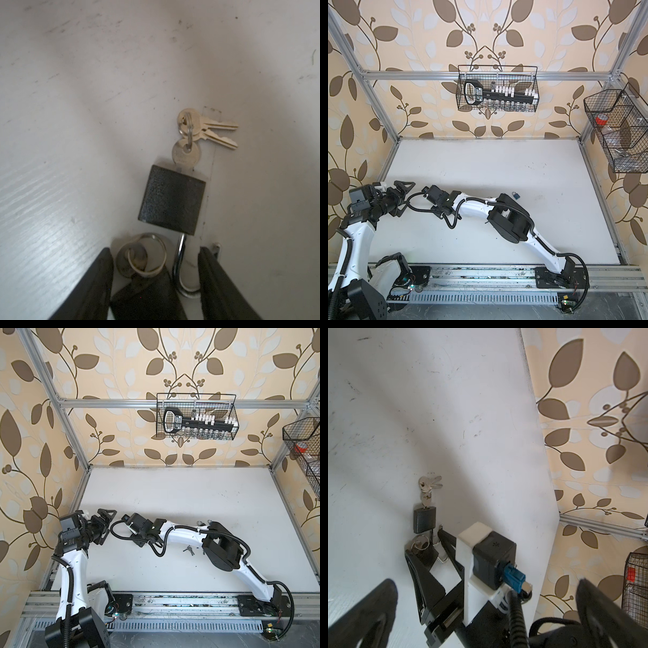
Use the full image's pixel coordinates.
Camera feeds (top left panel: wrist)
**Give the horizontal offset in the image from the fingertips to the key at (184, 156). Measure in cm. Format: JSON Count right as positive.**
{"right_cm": 1.8}

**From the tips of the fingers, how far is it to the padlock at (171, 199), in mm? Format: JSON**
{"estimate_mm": 30}

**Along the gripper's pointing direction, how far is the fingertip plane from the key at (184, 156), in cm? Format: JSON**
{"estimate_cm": 3.3}

